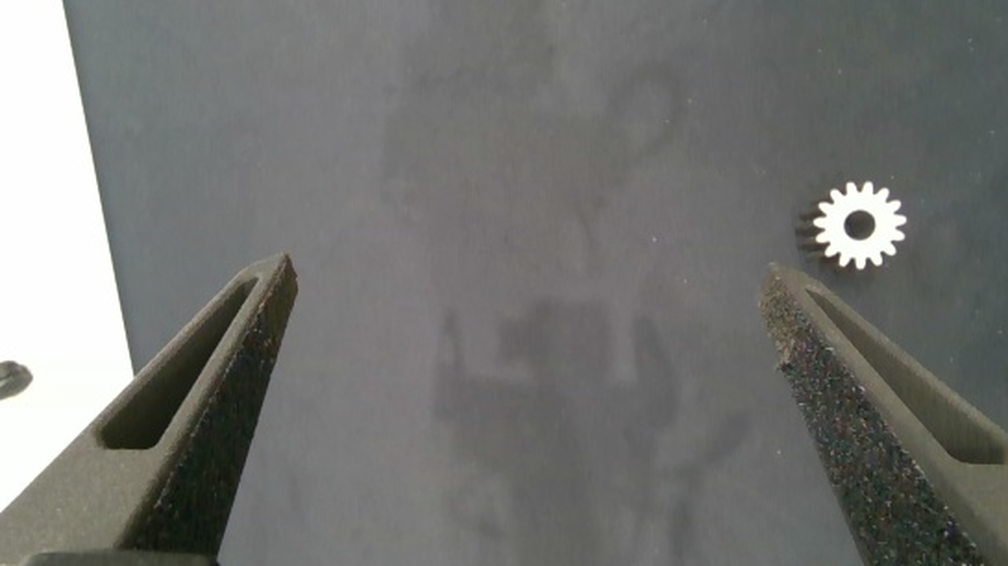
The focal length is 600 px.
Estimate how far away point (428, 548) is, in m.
0.350
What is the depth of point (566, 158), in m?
0.336
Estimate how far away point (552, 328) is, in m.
0.339
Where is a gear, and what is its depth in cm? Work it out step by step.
Location: (857, 206)
Endpoints: (830, 255), (889, 197)
Size in pixels = √((889 − 830)² + (255 − 197)²) = 83 px
Physical size ≈ 4.0 cm
Distance from the camera = focal length × physical size ÷ size in pixels = 600 × 4.0 ÷ 83 = 28.9 cm
